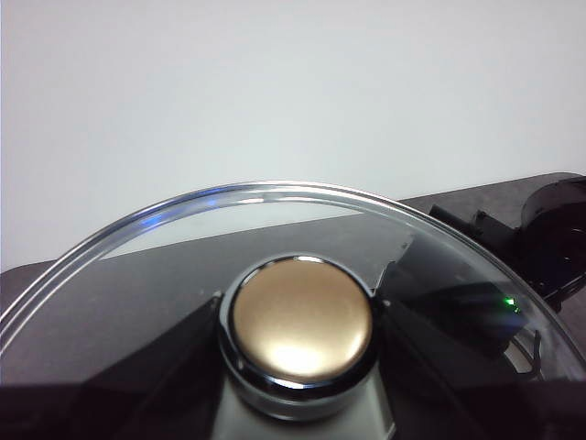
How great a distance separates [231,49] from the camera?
27.81 inches

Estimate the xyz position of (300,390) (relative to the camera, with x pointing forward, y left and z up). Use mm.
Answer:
(94, 0, -38)

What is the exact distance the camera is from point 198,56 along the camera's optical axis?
0.695 metres

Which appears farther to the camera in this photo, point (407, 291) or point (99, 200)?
point (99, 200)

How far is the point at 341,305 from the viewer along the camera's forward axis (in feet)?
0.355

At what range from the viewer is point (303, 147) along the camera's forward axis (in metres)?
0.843

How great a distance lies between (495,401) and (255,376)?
0.053 metres

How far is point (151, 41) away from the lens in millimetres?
660

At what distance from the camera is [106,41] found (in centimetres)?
64.1

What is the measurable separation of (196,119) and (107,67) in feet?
0.519

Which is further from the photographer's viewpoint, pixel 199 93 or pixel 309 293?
pixel 199 93

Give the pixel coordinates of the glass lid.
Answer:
(230,196)

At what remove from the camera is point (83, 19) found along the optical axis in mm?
615

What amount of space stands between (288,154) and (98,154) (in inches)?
13.69

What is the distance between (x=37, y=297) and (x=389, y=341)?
0.149 m

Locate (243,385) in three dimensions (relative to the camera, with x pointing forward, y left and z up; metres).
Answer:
(0.099, 0.014, -0.039)

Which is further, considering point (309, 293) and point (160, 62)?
point (160, 62)

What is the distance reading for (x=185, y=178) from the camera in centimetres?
79.3
